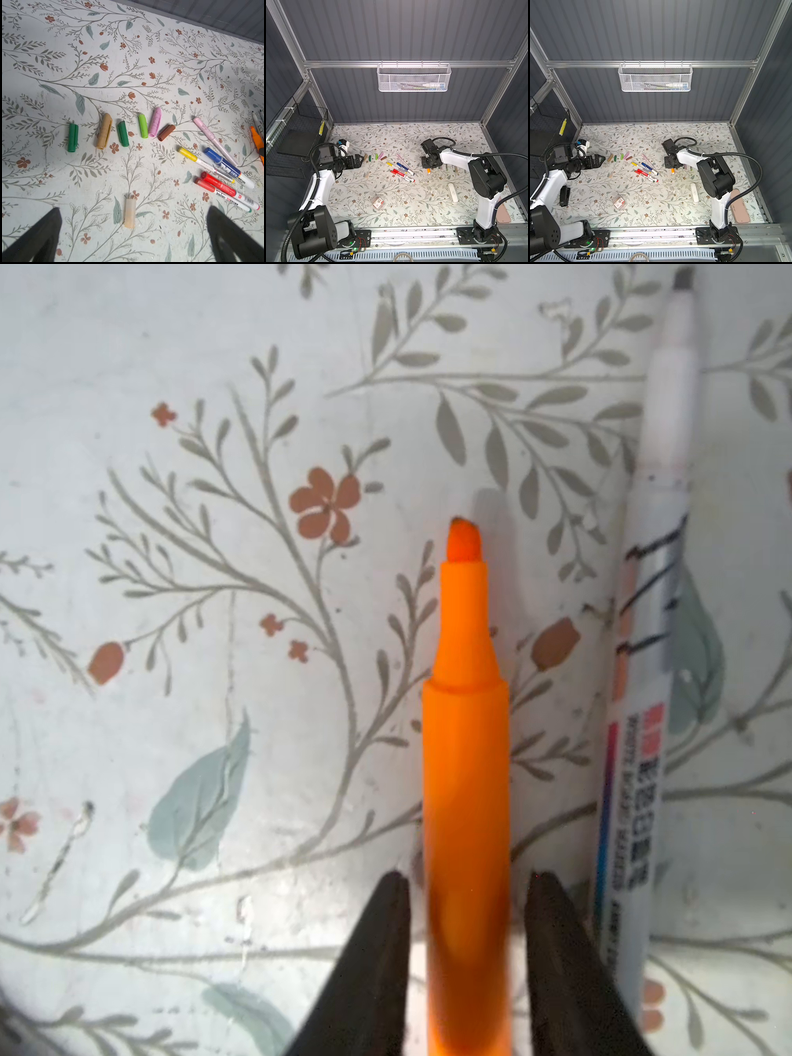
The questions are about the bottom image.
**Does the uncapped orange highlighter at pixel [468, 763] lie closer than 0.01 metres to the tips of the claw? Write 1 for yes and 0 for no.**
0

